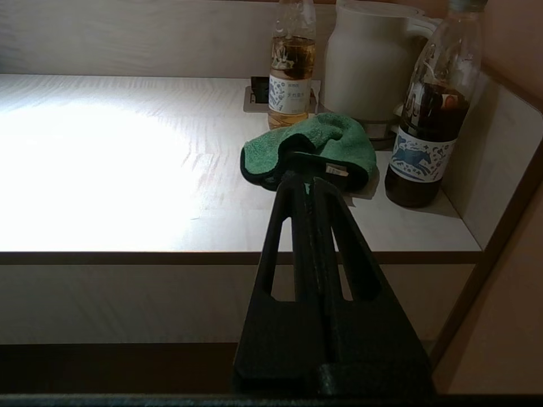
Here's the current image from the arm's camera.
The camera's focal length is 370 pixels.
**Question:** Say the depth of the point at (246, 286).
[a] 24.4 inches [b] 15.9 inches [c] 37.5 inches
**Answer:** [b]

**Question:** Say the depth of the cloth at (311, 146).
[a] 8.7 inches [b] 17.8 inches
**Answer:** [b]

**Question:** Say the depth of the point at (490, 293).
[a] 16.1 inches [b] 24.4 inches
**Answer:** [a]

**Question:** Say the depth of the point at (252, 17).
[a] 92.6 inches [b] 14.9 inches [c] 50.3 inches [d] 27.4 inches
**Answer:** [d]

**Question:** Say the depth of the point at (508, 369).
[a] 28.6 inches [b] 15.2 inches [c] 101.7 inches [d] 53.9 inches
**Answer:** [b]

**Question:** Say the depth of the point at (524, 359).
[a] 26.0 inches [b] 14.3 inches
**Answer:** [b]

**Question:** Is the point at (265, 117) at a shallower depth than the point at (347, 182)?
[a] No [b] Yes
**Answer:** [a]

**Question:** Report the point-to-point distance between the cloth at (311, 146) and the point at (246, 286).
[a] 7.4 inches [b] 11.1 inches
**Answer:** [a]

